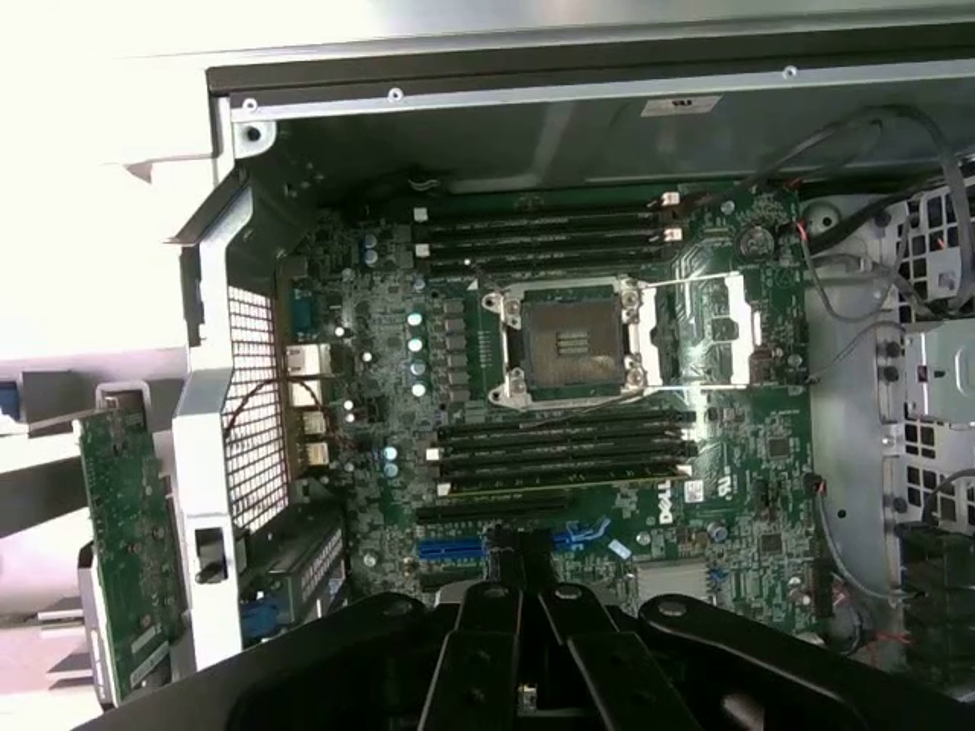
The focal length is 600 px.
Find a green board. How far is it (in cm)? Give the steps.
Pixel: (127, 494)
Edge pixels: (116, 410), (151, 671)
Size in pixels = sqrt((151 - 116)^2 + (671 - 410)^2) = 263 px
Actual size: about 14.3 cm
Distance from the camera = focal length * actual size / size in pixels = 600 * 14.3 / 263 = 32.6 cm
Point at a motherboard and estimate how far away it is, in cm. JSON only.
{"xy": [573, 364], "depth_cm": 35.3}
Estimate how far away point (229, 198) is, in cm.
21.6
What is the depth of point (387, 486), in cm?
35.5
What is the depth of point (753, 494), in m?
0.359
